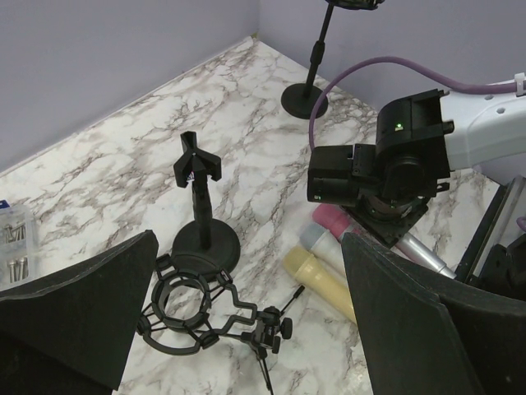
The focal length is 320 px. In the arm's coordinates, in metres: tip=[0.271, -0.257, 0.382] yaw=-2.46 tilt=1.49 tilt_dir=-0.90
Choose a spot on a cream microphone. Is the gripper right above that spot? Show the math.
Cream microphone: at (300, 262)
Where the gripper would land: (232, 366)
Gap right in the picture ~ 0.093 m
Gap up in the picture ~ 0.136 m
Picture right, in the arm's axes = (cos(yaw), sin(yaw)) = (cos(-2.46), sin(-2.46)) = (-0.777, -0.630)
Picture up, in the arm's axes = (-sin(yaw), cos(yaw)) = (0.630, -0.777)
Move = gap right * picture right + gap up * picture up = 0.093 * (-0.777, -0.630) + 0.136 * (0.630, -0.777) = (0.013, -0.164) m
Goal = tip + move = (0.271, -0.257) + (0.013, -0.164) = (0.284, -0.421) m
Length of the move = sqrt(0.013**2 + (-0.164)**2) = 0.165 m
Lined up (within 0.02 m)? 0.165 >= 0.02, so no
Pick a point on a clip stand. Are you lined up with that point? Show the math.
Clip stand: at (207, 236)
Where the gripper would land: (232, 366)
Gap right in the picture ~ -0.048 m
Gap up in the picture ~ 0.163 m
Picture right, in the arm's axes = (cos(yaw), sin(yaw)) = (cos(-2.46), sin(-2.46)) = (-0.777, -0.630)
Picture up, in the arm's axes = (-sin(yaw), cos(yaw)) = (0.630, -0.777)
Move = gap right * picture right + gap up * picture up = -0.048 * (-0.777, -0.630) + 0.163 * (0.630, -0.777) = (0.140, -0.096) m
Goal = tip + move = (0.271, -0.257) + (0.140, -0.096) = (0.411, -0.353) m
Length of the move = sqrt(0.140**2 + (-0.096)**2) = 0.170 m
Lined up (within 0.02 m)? 0.170 >= 0.02, so no
